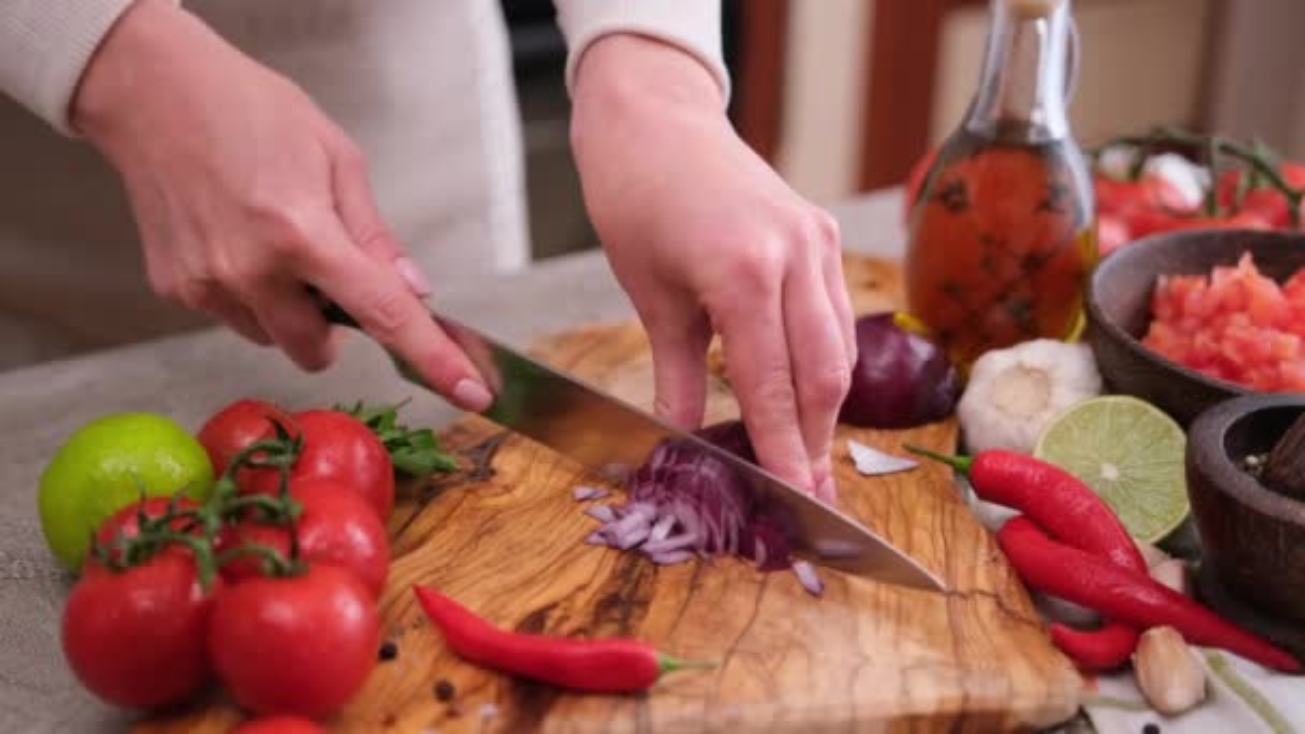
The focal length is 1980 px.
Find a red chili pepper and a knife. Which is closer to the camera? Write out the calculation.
Red chili pepper: pixel (548, 651), depth ≈ 58.0 cm
Knife: pixel (636, 441), depth ≈ 66.5 cm
Comparison: 58.0 < 66.5
Closer: red chili pepper
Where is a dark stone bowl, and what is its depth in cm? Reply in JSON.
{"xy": [1248, 518], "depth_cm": 58.8}
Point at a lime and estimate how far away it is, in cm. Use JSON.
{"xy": [114, 475], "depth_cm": 62.0}
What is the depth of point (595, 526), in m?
0.663
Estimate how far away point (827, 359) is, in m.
0.619
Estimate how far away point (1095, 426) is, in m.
0.678
